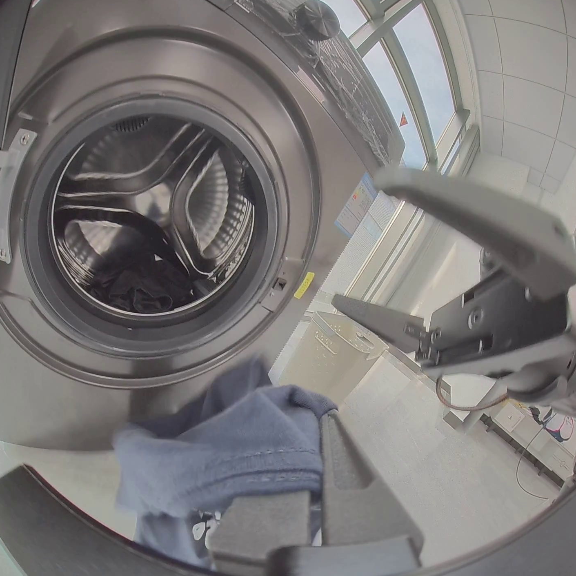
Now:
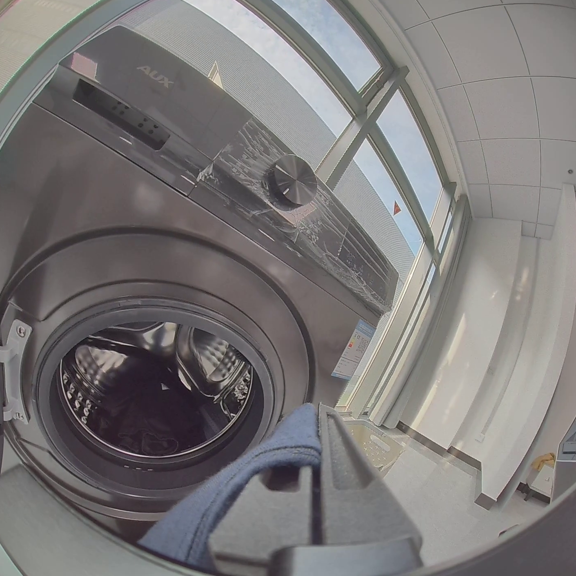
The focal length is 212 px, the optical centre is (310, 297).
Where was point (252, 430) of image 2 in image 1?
[252, 271]
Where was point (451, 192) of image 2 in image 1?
[463, 119]
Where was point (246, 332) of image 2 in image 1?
[258, 145]
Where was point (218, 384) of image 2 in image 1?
[214, 260]
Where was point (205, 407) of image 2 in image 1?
[199, 281]
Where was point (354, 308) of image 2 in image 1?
[362, 156]
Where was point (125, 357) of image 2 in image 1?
[118, 233]
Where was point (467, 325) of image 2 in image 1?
[457, 254]
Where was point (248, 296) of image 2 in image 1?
[264, 108]
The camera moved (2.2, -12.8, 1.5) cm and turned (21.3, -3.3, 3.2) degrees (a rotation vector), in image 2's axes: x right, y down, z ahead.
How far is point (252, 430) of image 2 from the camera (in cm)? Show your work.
Same point in image 1: (252, 271)
Lens distortion: too large to triangulate
Depth by eye ≈ 29.8 cm
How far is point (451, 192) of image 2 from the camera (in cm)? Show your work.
Same point in image 1: (463, 119)
Lens distortion: too large to triangulate
Depth by eye ≈ 204.9 cm
